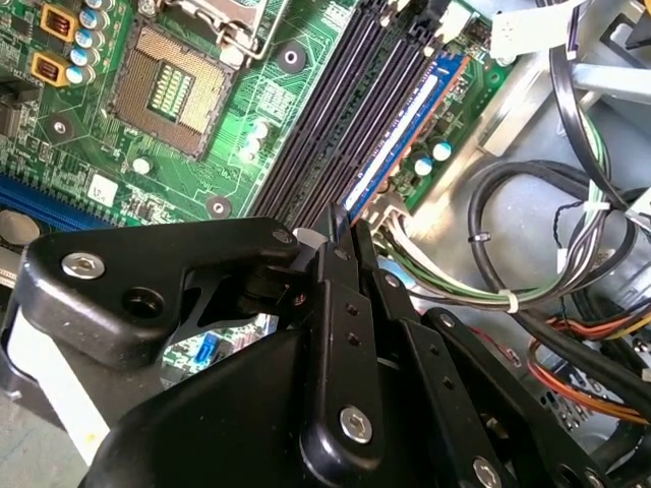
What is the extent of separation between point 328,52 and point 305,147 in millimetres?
39

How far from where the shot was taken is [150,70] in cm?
16.4

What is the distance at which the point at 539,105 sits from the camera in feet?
0.57

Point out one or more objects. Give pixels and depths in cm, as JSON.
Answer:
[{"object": "ram", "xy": [401, 136], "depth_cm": 14.7}]

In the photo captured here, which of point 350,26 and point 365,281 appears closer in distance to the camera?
point 365,281

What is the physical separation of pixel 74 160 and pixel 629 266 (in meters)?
0.29

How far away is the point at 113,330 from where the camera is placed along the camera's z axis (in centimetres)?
6.4

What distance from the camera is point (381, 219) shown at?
171 millimetres

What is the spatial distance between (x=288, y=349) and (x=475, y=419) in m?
0.04

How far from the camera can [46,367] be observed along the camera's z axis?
6.8cm

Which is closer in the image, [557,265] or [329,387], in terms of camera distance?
[329,387]

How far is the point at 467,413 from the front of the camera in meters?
0.08

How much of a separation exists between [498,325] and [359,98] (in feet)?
0.50

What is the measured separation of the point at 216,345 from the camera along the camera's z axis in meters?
0.23

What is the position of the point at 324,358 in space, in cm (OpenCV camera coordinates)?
(0.0, 2.1, 7.5)

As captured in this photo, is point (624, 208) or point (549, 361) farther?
point (549, 361)

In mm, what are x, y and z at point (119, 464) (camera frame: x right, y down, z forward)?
(-25, 27, 49)

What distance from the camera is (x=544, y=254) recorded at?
213 millimetres
